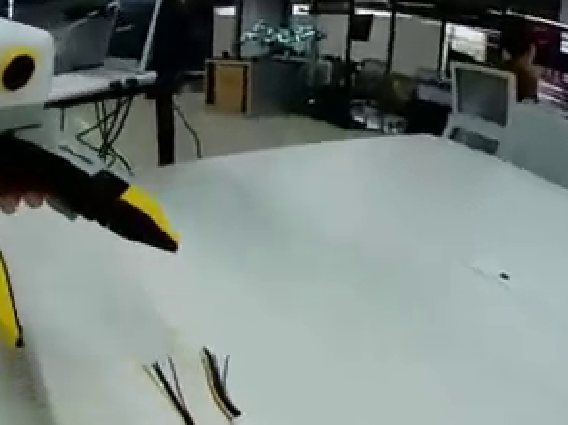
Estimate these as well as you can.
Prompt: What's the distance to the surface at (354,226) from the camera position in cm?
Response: 48.2 centimeters.

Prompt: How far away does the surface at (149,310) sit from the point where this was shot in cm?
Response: 30.8 centimeters.

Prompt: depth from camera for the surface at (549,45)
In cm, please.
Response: 243.4 centimeters.

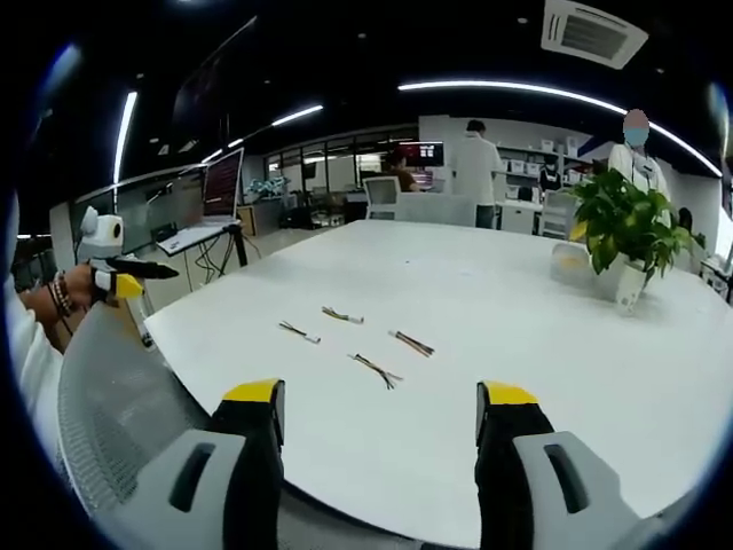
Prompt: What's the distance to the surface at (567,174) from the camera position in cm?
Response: 361.1 centimeters.

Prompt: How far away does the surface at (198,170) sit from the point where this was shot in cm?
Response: 451.4 centimeters.

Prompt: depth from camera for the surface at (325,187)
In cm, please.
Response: 535.1 centimeters.

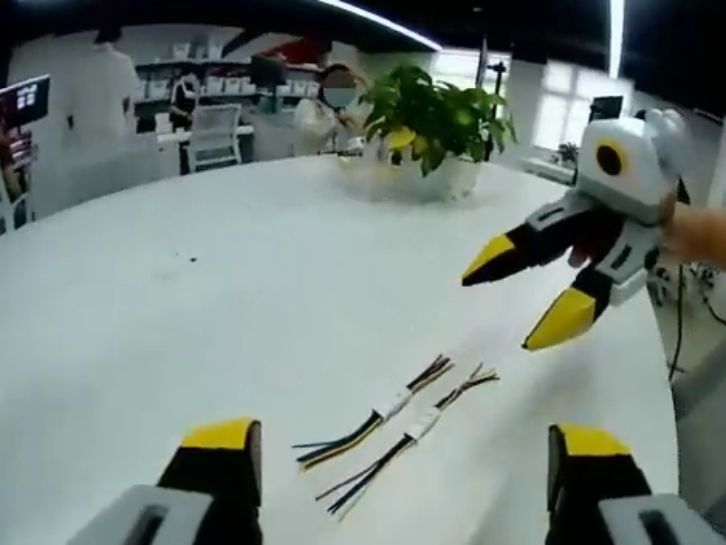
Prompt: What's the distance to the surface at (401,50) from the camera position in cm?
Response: 547.5 centimeters.

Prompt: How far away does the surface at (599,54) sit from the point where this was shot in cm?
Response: 336.0 centimeters.

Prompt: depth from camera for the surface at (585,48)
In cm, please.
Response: 326.1 centimeters.

